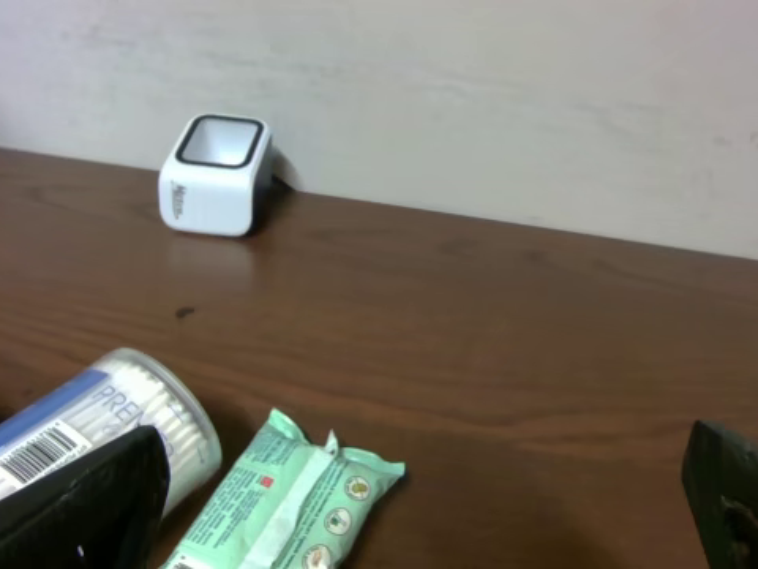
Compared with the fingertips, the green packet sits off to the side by 62 mm left.
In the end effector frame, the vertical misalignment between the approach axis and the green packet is 121 mm down.
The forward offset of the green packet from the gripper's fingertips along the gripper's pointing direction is 92 mm.
